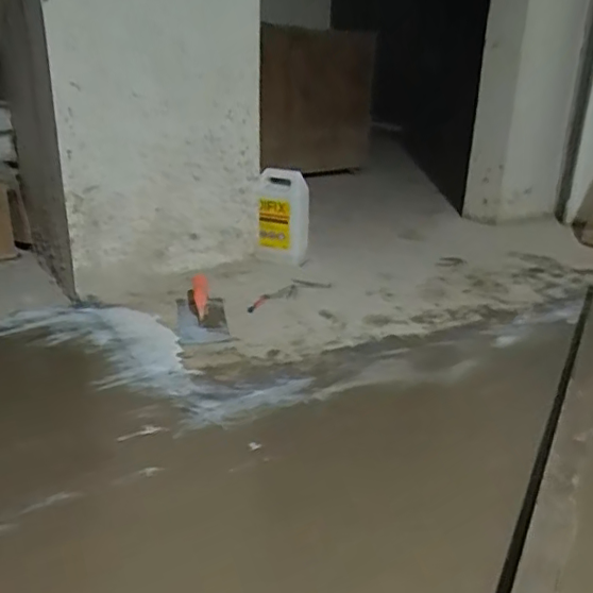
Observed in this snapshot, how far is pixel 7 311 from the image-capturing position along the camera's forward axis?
1.633 meters

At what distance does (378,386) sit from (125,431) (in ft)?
1.572

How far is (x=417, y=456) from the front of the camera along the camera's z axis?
0.982m

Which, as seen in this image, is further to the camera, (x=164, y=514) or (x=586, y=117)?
(x=586, y=117)

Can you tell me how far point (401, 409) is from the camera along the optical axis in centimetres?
110.5

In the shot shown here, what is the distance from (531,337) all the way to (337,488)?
686mm

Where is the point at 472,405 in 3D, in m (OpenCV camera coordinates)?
(0.317, 0.196, 1.103)

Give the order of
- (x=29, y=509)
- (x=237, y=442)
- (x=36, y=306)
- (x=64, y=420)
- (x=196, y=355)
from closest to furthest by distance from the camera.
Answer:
(x=29, y=509) < (x=237, y=442) < (x=64, y=420) < (x=196, y=355) < (x=36, y=306)

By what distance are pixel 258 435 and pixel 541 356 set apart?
0.637 meters

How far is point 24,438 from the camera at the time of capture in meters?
1.109

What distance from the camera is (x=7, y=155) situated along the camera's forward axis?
215.4 cm

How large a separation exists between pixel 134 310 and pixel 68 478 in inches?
27.80

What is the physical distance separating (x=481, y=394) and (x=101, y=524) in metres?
0.693

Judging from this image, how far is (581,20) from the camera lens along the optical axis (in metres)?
1.860

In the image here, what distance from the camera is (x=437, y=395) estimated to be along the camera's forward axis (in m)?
1.149

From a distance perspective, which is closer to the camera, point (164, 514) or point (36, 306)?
point (164, 514)

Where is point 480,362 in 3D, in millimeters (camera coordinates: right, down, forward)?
(383, 138, 1274)

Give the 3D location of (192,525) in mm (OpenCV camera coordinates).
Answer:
(-149, 330, 883)

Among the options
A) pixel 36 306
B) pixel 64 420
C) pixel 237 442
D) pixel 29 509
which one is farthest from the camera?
pixel 36 306

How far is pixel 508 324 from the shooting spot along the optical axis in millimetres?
1464

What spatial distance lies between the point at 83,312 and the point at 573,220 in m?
1.723

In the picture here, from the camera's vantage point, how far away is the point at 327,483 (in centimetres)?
94.5

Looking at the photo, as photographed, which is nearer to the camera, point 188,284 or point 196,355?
point 196,355
